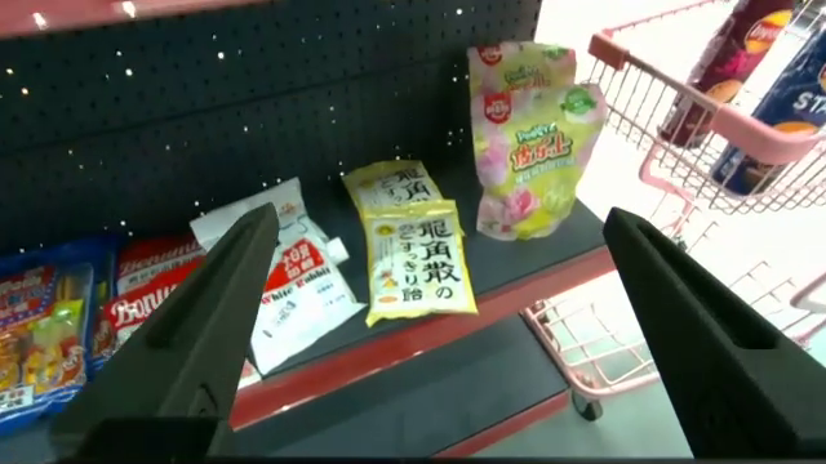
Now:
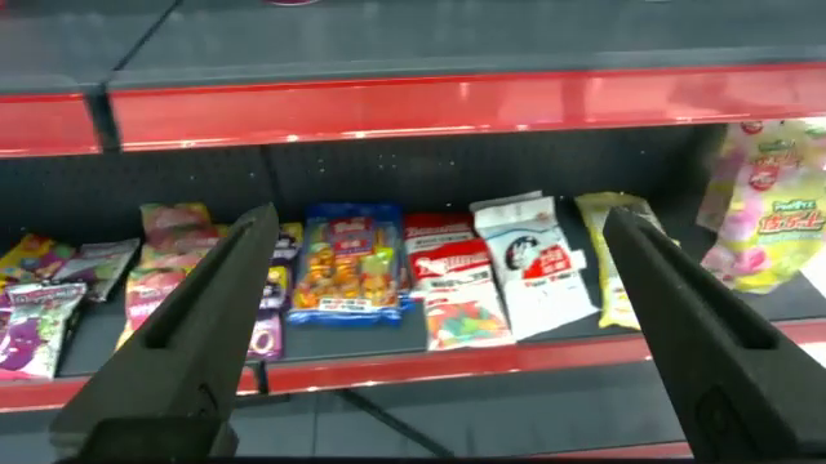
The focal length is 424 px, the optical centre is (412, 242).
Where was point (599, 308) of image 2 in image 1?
[365, 304]
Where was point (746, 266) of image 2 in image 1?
[517, 210]
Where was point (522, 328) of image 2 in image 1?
[266, 357]
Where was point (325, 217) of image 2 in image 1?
out of view
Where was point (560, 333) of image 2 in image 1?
[320, 348]
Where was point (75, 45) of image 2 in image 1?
out of view
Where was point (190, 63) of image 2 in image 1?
out of view
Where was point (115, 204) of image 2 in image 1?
out of view
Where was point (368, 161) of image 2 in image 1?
[20, 190]
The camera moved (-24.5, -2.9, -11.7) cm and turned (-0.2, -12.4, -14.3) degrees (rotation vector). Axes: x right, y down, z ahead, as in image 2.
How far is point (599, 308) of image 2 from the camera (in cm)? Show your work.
In image 1: (365, 304)
Lens distortion: small
With the camera's turn undone = (365, 304) rotated by (0.2, 12.4, 14.3) degrees = (443, 300)
Shift in x = 443 − 599 = -156 px
Pixels from centre = 443 − 412 = 31 px
Depth = (focal length × move right − pixels from centre × move ahead) ÷ shift = (424 × (-24.5) − 31 × (-11.7)) ÷ (-156) = (-10388 − (-362.7)) ÷ (-156) = -10025.3 ÷ (-156) = 64.3 cm
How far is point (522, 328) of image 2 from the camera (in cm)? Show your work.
In image 1: (266, 357)
Lens distortion: small
With the camera's turn undone = (266, 357) rotated by (0.2, 12.4, 14.3) degrees = (340, 323)
Shift in x = 340 − 522 = -182 px
Pixels from centre = 340 − 412 = -72 px
Depth = (focal length × move right − pixels from centre × move ahead) ÷ shift = (424 × (-24.5) − (-72) × (-11.7)) ÷ (-182) = (-10388 − 842.4) ÷ (-182) = -11230.4 ÷ (-182) = 61.7 cm
